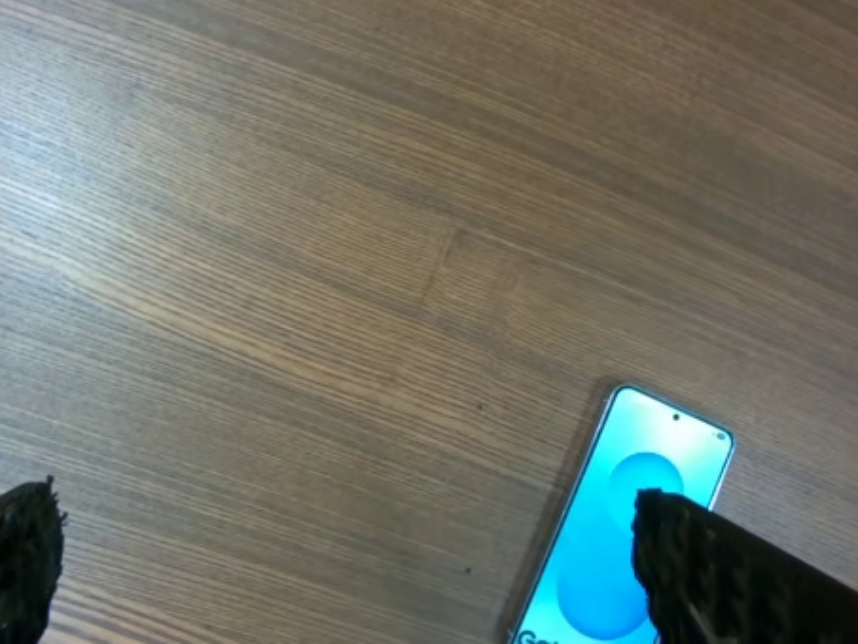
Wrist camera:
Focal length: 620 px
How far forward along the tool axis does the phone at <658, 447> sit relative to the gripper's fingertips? 0.172 m
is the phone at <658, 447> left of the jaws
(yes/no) No
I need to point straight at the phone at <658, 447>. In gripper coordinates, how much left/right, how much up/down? Right by 0.149 m, down by 0.126 m
